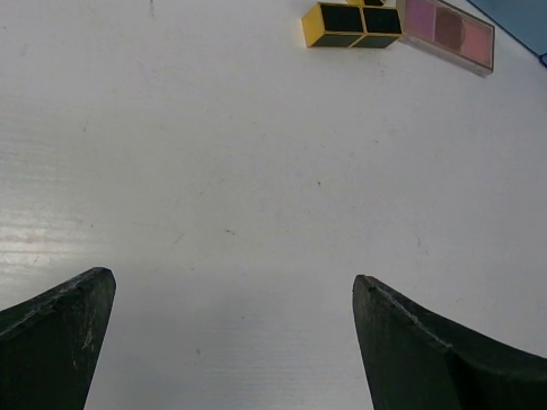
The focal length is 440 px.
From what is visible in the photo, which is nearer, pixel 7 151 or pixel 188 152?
pixel 7 151

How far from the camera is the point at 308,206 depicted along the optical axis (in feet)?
1.028

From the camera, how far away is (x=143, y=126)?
268mm

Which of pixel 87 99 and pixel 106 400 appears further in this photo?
pixel 87 99

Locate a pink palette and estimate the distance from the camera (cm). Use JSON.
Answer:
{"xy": [446, 28], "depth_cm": 39.3}

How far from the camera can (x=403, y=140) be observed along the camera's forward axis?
36.2cm

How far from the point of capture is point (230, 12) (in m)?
0.308

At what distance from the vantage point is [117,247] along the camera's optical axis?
0.821ft

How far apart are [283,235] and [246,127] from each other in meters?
0.077

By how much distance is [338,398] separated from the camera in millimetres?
302

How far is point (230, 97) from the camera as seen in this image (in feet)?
0.978

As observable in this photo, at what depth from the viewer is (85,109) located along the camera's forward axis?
254 mm

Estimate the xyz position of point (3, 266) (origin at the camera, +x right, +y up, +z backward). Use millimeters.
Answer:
(-142, -32, -223)

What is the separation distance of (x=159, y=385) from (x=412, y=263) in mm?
209

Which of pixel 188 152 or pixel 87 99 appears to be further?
pixel 188 152

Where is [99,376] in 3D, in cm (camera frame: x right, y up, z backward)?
(-9.7, -9.6, -23.5)

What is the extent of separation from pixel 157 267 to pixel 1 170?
0.099m

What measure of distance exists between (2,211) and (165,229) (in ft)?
0.289
